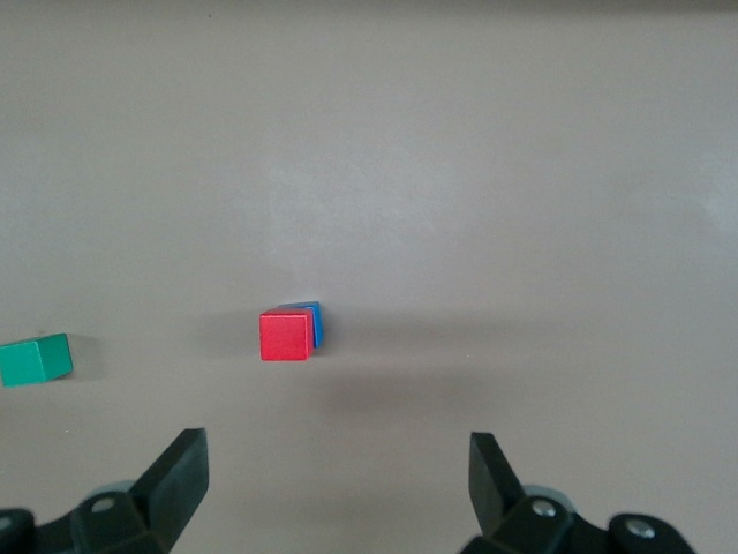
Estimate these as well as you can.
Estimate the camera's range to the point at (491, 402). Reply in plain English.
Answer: 56.2 centimeters or so.
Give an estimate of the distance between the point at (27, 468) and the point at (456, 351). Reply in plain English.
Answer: Looks like 56.8 centimeters.
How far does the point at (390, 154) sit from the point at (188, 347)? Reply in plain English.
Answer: Looks like 34.8 centimeters.
